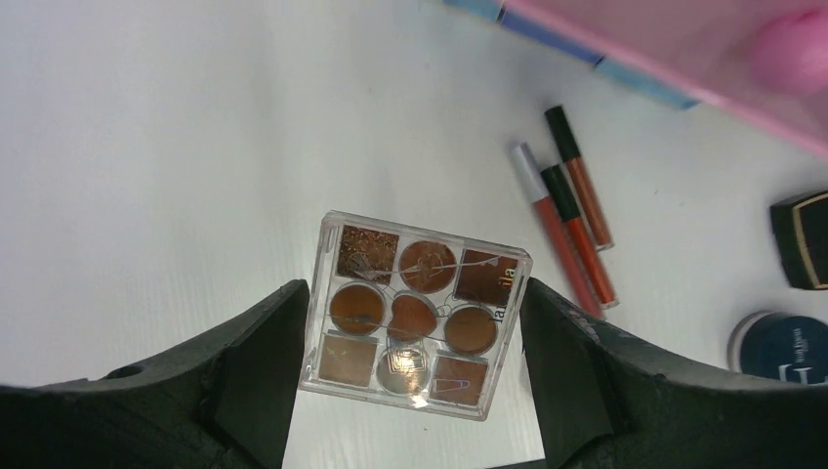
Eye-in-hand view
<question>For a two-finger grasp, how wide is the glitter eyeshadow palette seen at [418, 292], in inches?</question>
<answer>2.7 in.</answer>
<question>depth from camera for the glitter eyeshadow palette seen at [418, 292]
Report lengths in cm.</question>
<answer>14.0 cm.</answer>
